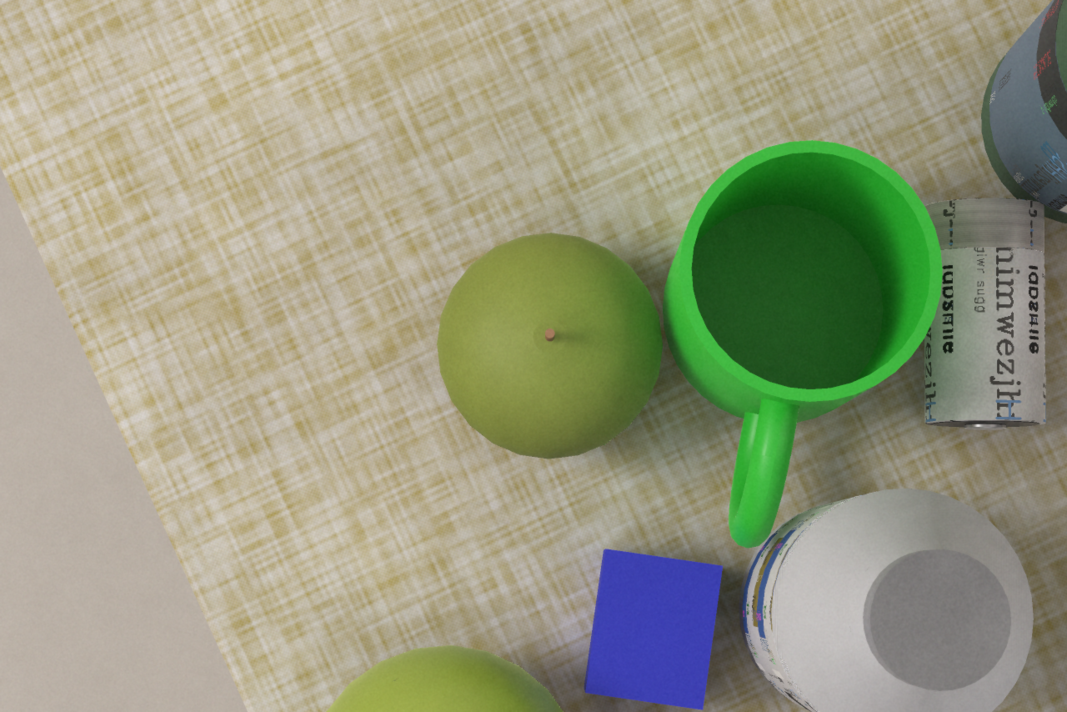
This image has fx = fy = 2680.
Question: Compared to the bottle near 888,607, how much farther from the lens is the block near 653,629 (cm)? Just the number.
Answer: 15.3

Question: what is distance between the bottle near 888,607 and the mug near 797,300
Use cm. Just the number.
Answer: 19.9

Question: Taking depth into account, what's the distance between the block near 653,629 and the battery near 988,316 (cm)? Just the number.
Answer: 12.4

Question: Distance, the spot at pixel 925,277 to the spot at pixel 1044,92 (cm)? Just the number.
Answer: 5.5

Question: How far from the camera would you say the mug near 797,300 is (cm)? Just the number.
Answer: 75.5

